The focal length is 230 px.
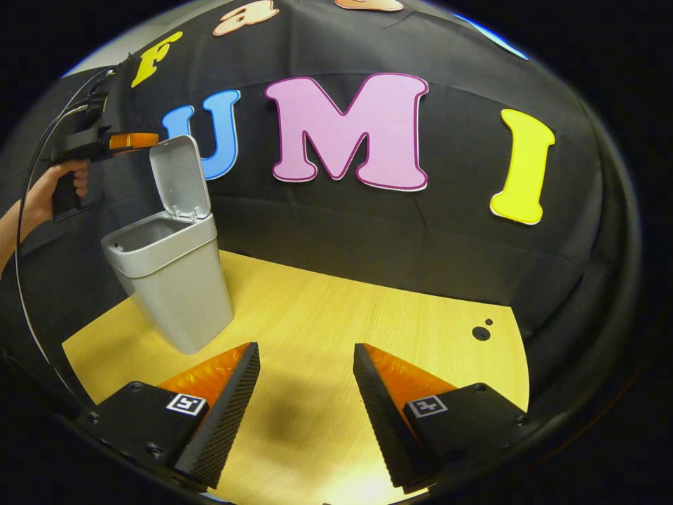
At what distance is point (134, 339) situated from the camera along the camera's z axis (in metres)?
0.36

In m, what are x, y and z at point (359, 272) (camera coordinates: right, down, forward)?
(0.070, 0.066, 0.652)

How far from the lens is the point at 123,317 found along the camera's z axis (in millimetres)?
412

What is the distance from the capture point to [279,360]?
400 millimetres

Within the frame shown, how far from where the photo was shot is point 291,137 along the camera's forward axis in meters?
0.46

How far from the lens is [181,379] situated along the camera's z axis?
76mm

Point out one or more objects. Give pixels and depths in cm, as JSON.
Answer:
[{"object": "black cloth wall", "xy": [341, 231], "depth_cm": 58.6}, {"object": "grey garbage bin", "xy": [174, 287], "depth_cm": 31.0}]

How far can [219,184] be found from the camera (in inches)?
23.15

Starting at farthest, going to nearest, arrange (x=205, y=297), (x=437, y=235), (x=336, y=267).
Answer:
(x=336, y=267)
(x=437, y=235)
(x=205, y=297)

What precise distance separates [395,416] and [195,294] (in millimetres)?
422

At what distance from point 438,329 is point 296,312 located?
0.37 metres

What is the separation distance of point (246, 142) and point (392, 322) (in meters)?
0.65

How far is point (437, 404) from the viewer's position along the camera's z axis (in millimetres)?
65

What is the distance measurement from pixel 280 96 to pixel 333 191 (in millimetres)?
308

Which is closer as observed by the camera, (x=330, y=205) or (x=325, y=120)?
(x=325, y=120)

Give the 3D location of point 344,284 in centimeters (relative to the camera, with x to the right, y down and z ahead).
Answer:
(2.5, 10.7, 66.1)

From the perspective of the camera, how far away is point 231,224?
26.49 inches

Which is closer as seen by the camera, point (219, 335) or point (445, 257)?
point (219, 335)
